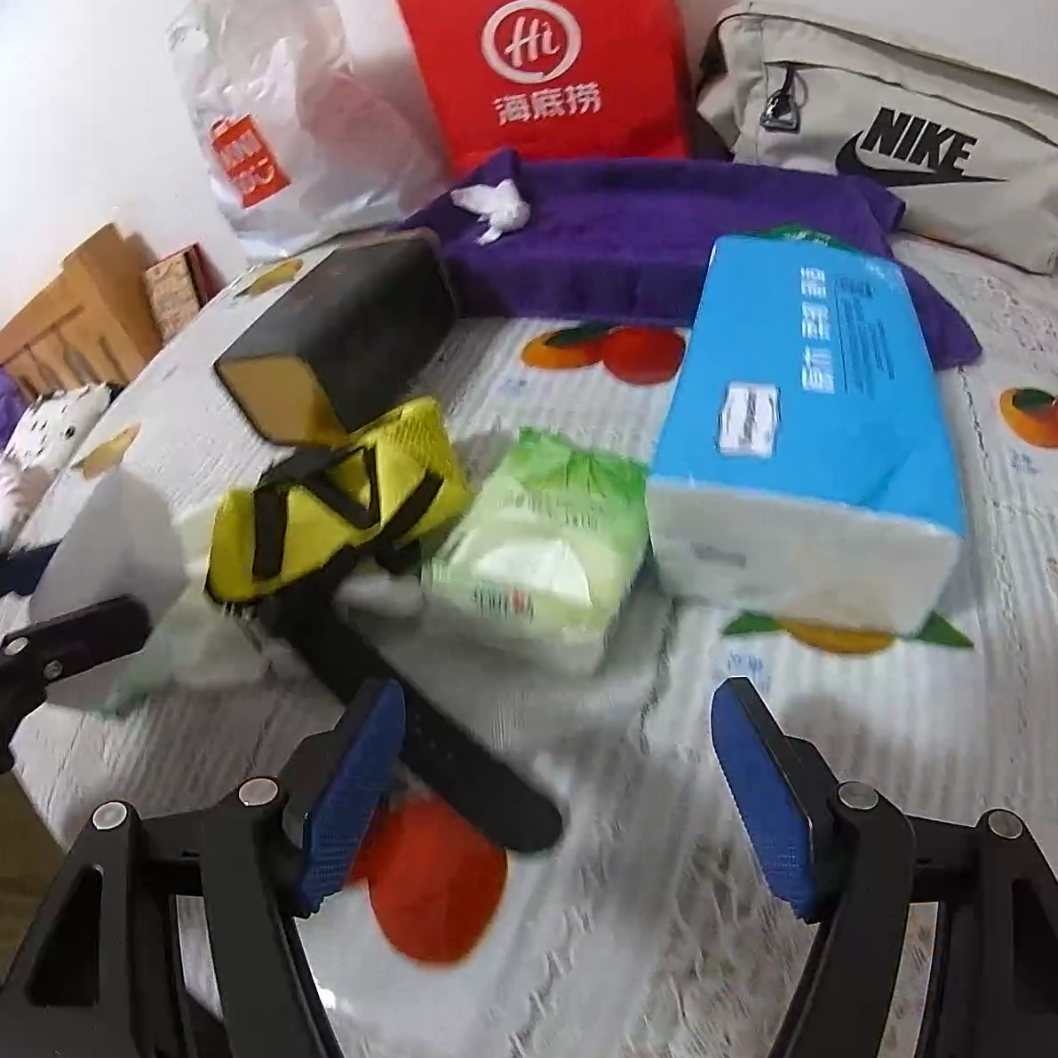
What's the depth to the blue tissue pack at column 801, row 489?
12.5 cm.
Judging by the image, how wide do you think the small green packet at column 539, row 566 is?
5.5 cm.
